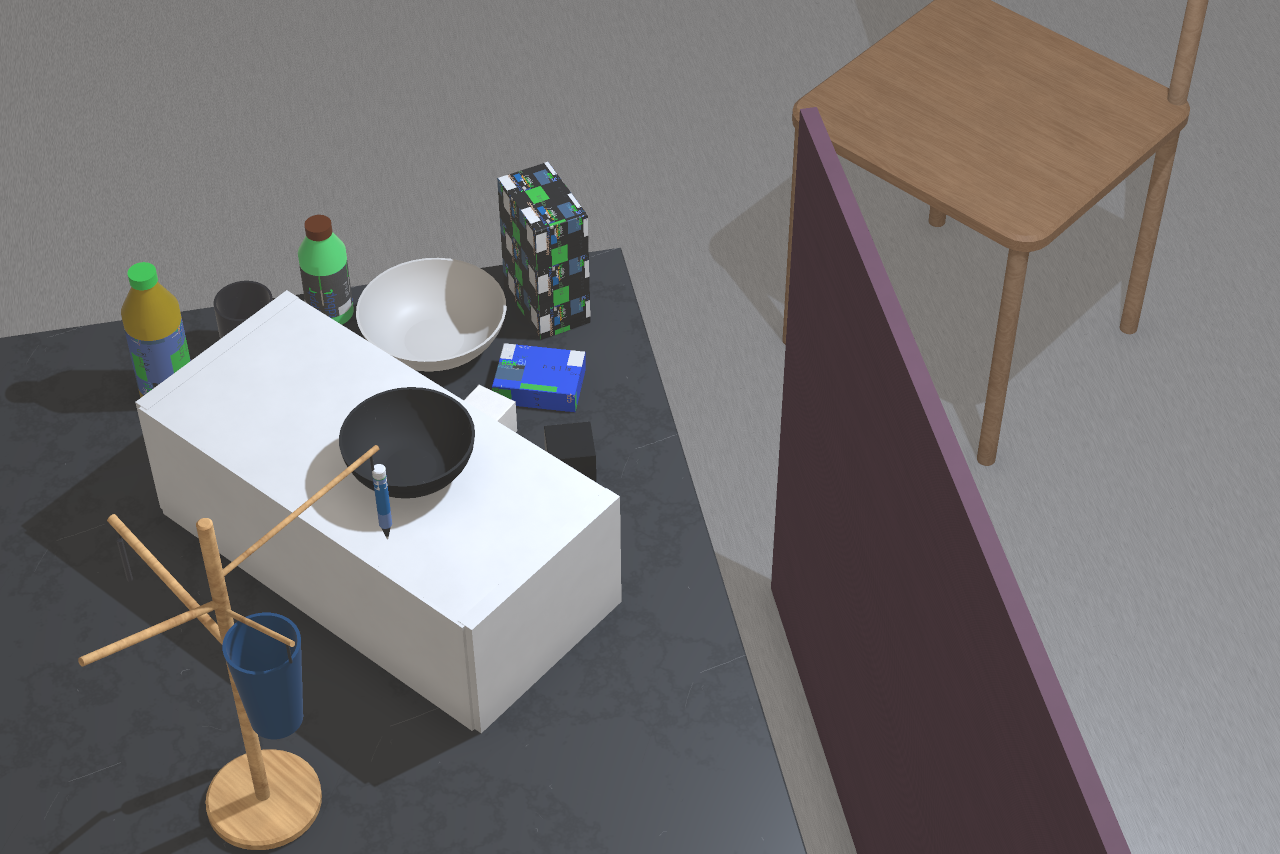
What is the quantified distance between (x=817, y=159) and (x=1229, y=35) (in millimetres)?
1836

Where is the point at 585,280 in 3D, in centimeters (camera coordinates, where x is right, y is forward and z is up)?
(-6.1, 257.1, 16.5)

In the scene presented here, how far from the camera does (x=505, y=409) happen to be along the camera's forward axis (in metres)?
2.46

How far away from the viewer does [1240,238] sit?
3.77 meters

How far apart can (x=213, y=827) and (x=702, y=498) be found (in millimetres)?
1358

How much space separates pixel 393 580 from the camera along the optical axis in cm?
215.2

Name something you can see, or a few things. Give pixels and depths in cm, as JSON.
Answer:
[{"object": "bowl", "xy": [409, 439], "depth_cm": 226.8}, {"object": "bottle", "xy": [325, 270], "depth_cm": 255.5}]

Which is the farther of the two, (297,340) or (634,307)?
(634,307)

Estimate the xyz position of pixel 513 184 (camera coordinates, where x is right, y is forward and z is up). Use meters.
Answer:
(-0.141, 2.536, 0.269)

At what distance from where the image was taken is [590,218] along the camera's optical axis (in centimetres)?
381.0

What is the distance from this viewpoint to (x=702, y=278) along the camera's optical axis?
12.169ft

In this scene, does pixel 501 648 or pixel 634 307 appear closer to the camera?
pixel 501 648

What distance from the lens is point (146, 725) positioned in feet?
7.34

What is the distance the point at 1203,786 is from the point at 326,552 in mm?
1378

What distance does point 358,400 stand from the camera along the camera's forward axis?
231.3 cm

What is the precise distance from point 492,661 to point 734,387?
1.42 meters

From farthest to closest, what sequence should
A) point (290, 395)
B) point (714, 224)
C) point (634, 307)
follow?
point (714, 224)
point (634, 307)
point (290, 395)

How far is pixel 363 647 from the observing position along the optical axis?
7.497ft
